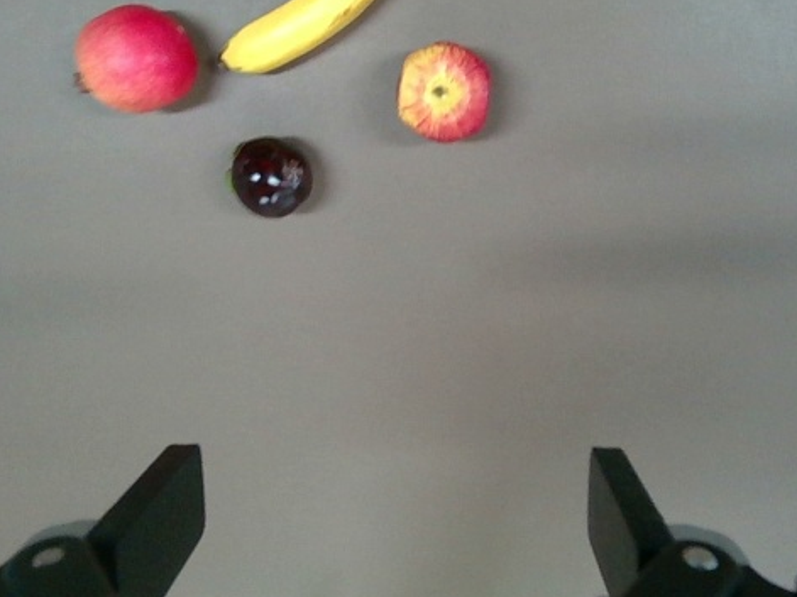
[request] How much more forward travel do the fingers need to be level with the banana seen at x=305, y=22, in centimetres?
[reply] Looks like 31.6 cm.
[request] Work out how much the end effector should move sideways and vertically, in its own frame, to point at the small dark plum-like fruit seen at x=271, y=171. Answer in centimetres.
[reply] It's 11.0 cm left and 8.0 cm up in the gripper's frame.
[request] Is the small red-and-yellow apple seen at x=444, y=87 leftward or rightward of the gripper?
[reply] That's right.
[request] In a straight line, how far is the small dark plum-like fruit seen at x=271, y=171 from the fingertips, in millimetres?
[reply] It measures 346 mm.
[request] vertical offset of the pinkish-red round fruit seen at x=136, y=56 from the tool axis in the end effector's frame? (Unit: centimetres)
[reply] The up/down move of the end effector in its own frame that lines it up with the pinkish-red round fruit seen at x=136, y=56 is 15.8 cm up.
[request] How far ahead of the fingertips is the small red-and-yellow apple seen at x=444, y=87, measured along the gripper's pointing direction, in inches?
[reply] 11.6 in forward.
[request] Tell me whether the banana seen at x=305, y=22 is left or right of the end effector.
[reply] Left, I think.
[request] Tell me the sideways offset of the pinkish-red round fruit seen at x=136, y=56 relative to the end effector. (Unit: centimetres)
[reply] Something like 19.6 cm left.
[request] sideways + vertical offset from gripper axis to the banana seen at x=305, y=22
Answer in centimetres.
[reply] To center the banana seen at x=305, y=22 on the tool axis, the gripper moves 8.3 cm left and 18.5 cm up.
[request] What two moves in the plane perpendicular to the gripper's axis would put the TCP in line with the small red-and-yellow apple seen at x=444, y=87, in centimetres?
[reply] The alignment correction needed for the small red-and-yellow apple seen at x=444, y=87 in the gripper frame is 1.5 cm right and 13.7 cm up.
